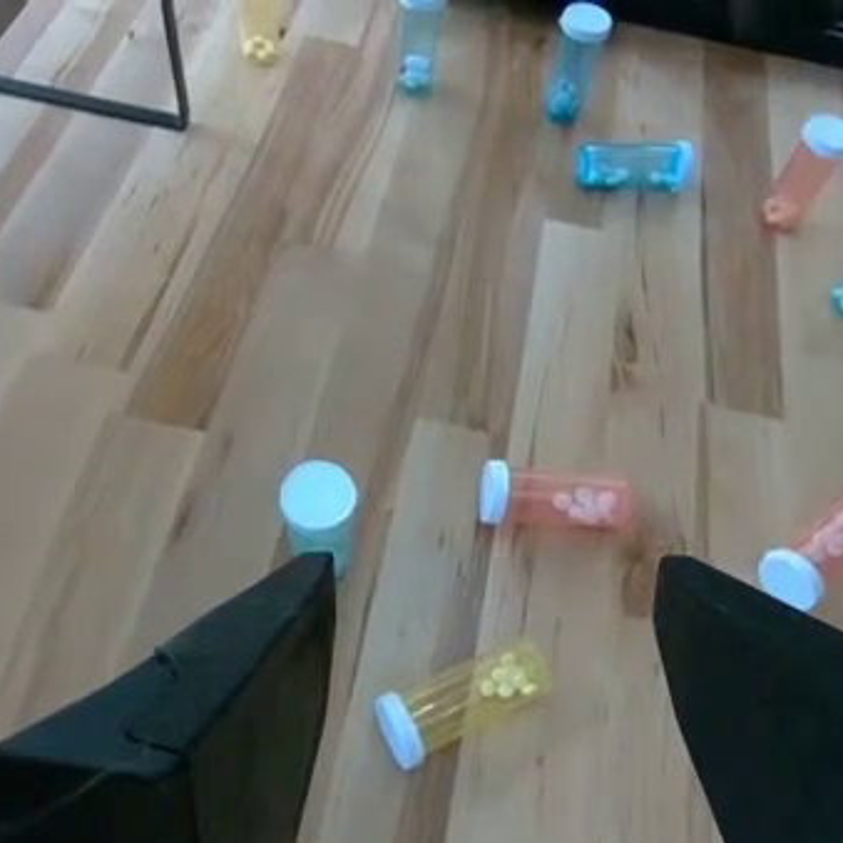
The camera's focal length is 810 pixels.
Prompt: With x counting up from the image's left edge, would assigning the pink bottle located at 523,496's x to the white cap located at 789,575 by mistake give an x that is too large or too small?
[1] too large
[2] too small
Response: 2

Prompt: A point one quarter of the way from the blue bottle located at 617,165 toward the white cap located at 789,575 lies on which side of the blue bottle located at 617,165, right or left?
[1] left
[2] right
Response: 2

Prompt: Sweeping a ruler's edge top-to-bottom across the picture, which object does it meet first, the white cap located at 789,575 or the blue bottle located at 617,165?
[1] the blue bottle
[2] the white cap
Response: 1

